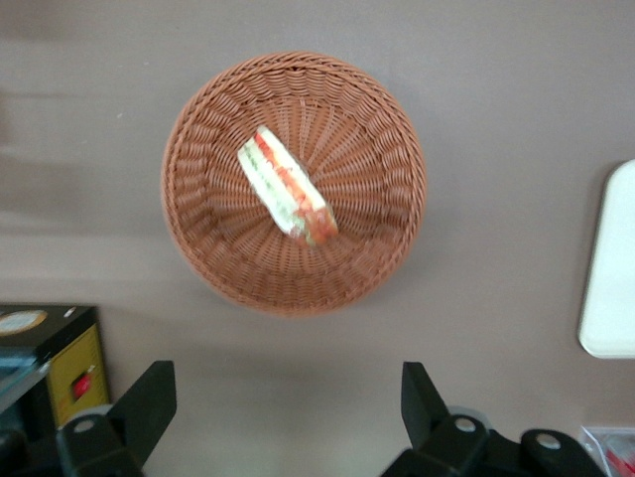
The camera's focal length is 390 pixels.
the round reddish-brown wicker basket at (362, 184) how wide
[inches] 11 inches
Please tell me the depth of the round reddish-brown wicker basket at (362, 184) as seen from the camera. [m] 0.46 metres
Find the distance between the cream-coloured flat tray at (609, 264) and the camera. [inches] 20 inches
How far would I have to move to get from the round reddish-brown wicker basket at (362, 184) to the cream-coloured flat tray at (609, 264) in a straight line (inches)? 14 inches
